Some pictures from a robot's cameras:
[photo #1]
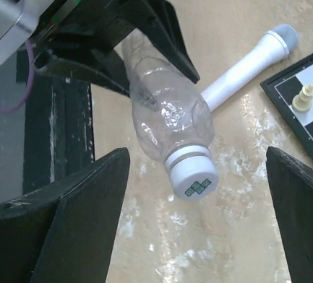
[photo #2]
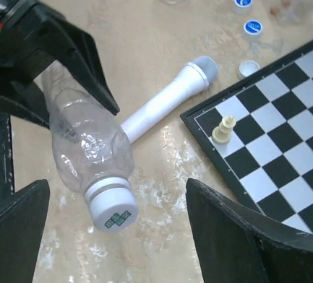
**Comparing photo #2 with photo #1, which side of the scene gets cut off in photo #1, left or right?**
right

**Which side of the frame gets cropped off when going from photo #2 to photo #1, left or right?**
right

